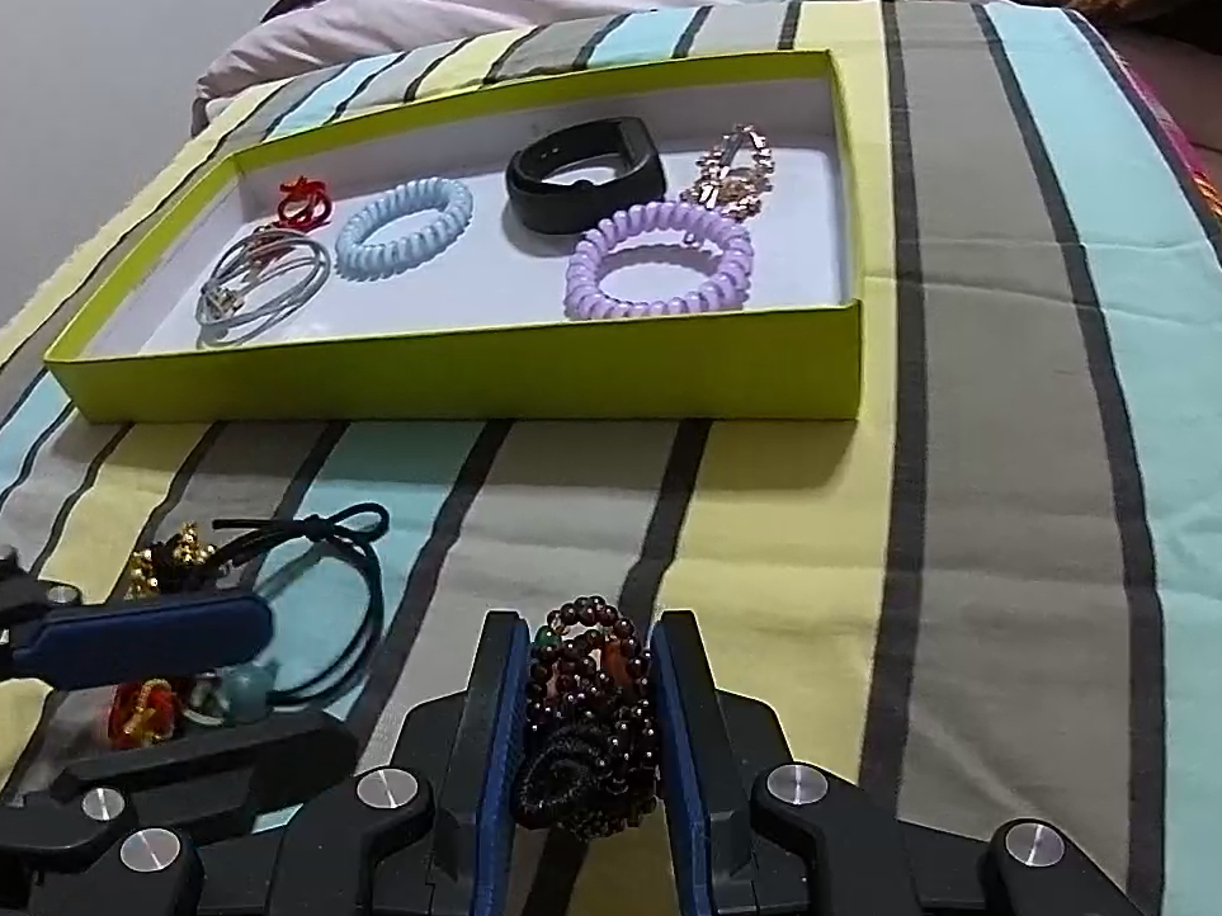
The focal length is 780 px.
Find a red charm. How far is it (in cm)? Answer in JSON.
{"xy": [302, 211], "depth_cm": 31.7}
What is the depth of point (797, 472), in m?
0.170
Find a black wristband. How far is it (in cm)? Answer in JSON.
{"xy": [548, 206], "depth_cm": 24.6}
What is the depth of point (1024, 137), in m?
0.237
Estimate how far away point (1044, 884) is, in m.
0.058
